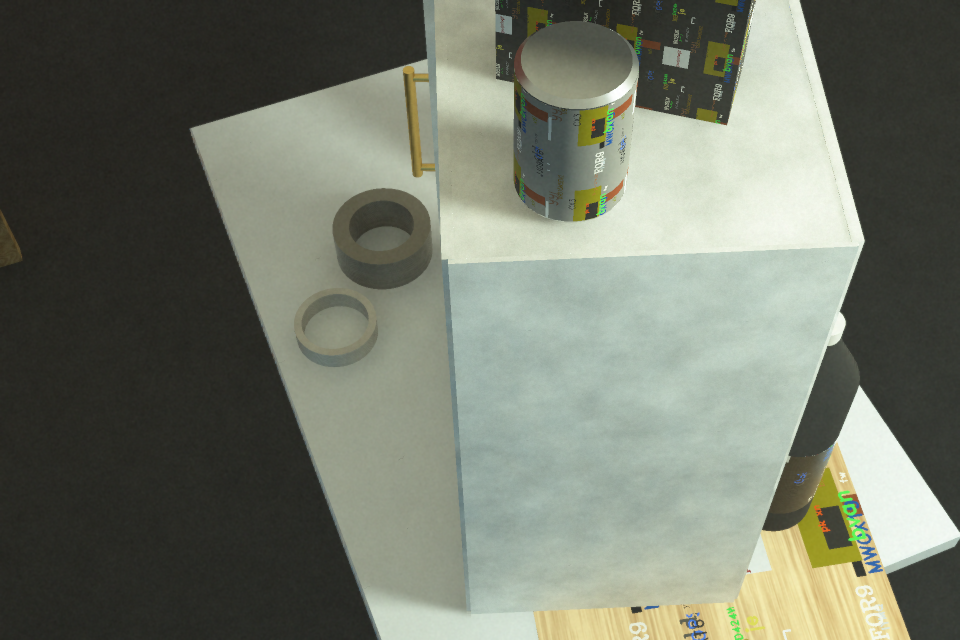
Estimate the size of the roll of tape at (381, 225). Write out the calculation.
Actual size ~ 12.3 cm
Opposite edges: (376, 189), (390, 288)
Size in the image = sqrt((390 - 376)**2 + (288 - 189)**2) = 100 px
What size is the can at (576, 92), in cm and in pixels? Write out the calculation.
Actual size ~ 12.5 cm
Opposite edges: (576, 21), (576, 221)
Size in the image = 221 - 21 = 200 px
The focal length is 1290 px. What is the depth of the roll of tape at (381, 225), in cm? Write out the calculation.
Distance = focal length * actual size / size in the image = 1290 * 12.3 / 100 = 158.7 cm
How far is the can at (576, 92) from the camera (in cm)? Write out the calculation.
Distance = focal length * actual size / size in the image = 1290 * 12.5 / 200 = 80.6 cm
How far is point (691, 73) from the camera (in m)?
0.848
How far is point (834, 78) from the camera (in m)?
2.622
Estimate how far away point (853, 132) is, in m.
2.535
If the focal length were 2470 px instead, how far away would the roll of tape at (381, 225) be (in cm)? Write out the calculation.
Distance = focal length * actual size / size in the image = 2470 * 12.3 / 100 = 303.8 cm
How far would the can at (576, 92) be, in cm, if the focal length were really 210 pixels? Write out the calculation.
Distance = focal length * actual size / size in the image = 210 * 12.5 / 200 = 13.1 cm
